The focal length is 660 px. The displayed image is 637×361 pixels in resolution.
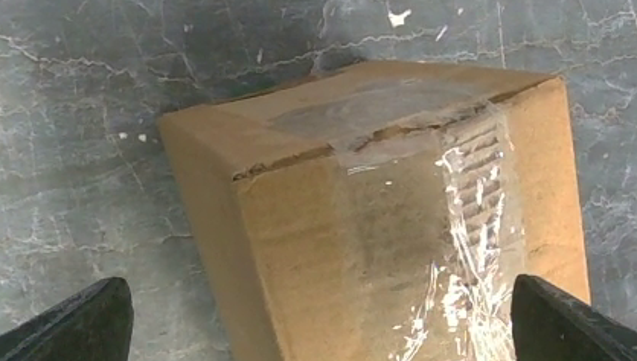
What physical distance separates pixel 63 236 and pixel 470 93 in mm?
163

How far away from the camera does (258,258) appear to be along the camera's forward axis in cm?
15.1

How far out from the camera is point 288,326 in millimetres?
157

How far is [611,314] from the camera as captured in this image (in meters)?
0.372

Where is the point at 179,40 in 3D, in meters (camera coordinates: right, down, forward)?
(-0.053, -0.053, 0.252)

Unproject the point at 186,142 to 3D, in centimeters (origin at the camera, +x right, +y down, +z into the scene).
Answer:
(-4.1, -1.2, 20.7)

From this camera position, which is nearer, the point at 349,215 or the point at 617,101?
the point at 349,215

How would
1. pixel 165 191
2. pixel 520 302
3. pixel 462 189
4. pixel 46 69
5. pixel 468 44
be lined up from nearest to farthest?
pixel 520 302, pixel 462 189, pixel 46 69, pixel 165 191, pixel 468 44

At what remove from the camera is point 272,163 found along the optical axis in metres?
0.150

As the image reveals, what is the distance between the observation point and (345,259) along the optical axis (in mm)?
156

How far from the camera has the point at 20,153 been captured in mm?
239

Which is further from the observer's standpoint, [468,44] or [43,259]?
[468,44]

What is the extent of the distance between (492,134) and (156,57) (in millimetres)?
139

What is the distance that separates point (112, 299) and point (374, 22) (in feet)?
0.607

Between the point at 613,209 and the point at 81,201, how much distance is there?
27.2 centimetres

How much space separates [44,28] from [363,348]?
0.160 metres

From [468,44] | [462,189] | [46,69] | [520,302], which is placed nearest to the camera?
[520,302]

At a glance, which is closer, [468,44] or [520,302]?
[520,302]

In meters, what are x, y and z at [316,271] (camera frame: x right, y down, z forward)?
(0.000, 0.022, 0.155)

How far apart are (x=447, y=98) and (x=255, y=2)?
11.5 centimetres

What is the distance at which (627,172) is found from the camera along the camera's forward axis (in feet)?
1.161

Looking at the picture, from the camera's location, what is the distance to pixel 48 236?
24.9 cm

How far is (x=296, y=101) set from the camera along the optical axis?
215 millimetres
